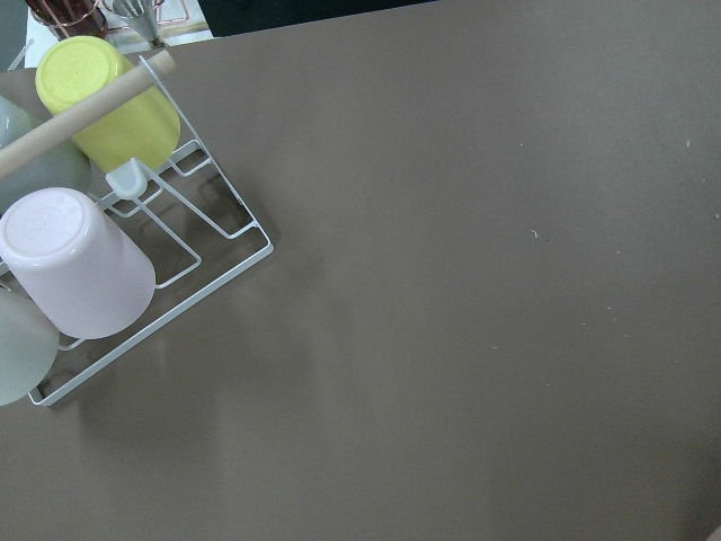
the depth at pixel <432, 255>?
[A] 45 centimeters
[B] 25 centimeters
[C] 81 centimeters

A

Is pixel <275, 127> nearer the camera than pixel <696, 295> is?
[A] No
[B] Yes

A

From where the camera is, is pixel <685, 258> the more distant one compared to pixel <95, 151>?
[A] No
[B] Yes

B

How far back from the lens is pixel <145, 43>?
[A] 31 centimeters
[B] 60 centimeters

B

